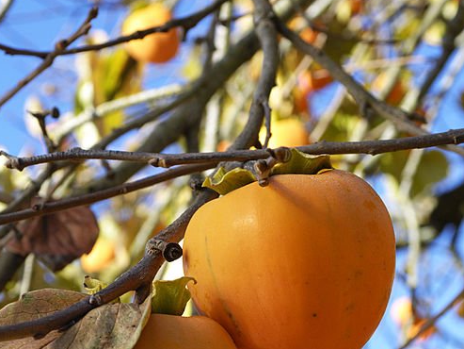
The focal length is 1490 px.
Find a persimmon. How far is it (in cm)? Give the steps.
Location: (293, 269)
Opposite edges: (189, 285), (395, 254)
Apparent span = sqrt((395 - 189)^2 + (285 - 254)^2) = 208 px
Actual span: about 7.3 cm
Depth = focal length * actual span / apparent span = 1490 * 7.3 / 208 = 52.3 cm
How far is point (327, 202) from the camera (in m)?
0.516
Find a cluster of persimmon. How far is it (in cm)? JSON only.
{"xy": [248, 311], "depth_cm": 52.3}
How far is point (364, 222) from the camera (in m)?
0.521
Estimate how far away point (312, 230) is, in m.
0.512
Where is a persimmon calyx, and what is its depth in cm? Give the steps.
Location: (253, 173)
Opposite edges: (202, 184), (329, 157)
Apparent span = sqrt((329 - 202)^2 + (184 - 157)^2) = 130 px
Actual span: about 4.8 cm
Depth = focal length * actual span / apparent span = 1490 * 4.8 / 130 = 55.0 cm
